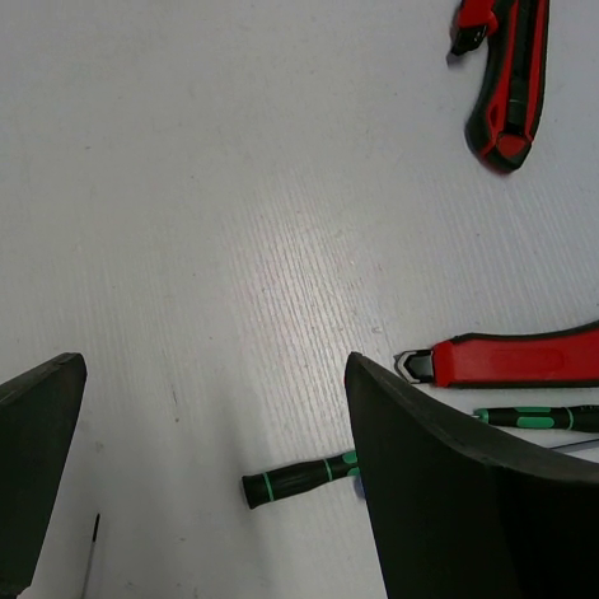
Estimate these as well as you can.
The green-ringed handle located at 298,481 lies to the gripper's right.
The left/right displacement of the knife located at 539,358 relative to the tool tip is 18.1 cm right.
For the fingertips to be even with the knife located at 539,358, the arm must advance 7.8 cm.
To be level with the green-ringed handle located at 298,481, the gripper must still advance 2.0 cm.
